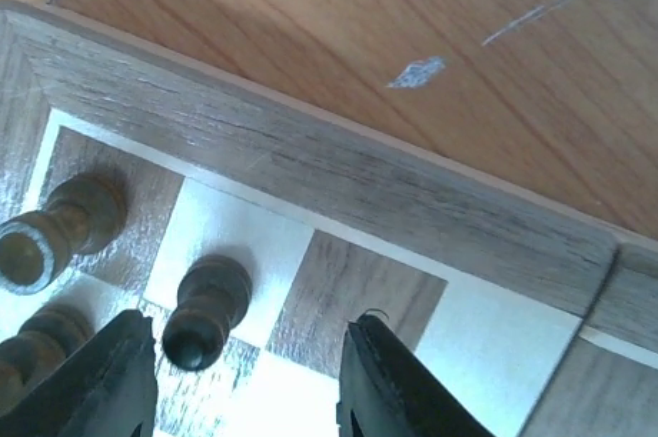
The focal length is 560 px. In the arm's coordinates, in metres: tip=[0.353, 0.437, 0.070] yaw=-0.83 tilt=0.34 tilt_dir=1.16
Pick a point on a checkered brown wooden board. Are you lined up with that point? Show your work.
Checkered brown wooden board: at (600, 407)
Spot straight below the gripper: (271, 285)
Error right in the image ~ 0.068 m
Error up in the image ~ -0.023 m
Image right, in the arm's axes = (cos(yaw), sin(yaw)) = (cos(-0.83), sin(-0.83)) = (0.675, -0.738)
Image up, in the arm's axes = (-sin(yaw), cos(yaw)) = (0.738, 0.675)
Move = error right * image right + error up * image up = 0.068 * (0.675, -0.738) + (-0.023) * (0.738, 0.675) = (0.029, -0.066) m
Goal = tip + move = (0.353, 0.437) + (0.029, -0.066) = (0.382, 0.371) m
Length of the move = sqrt(0.029**2 + (-0.066)**2) = 0.072 m
Lined up (within 0.02 m)? 0.072 >= 0.02, so no
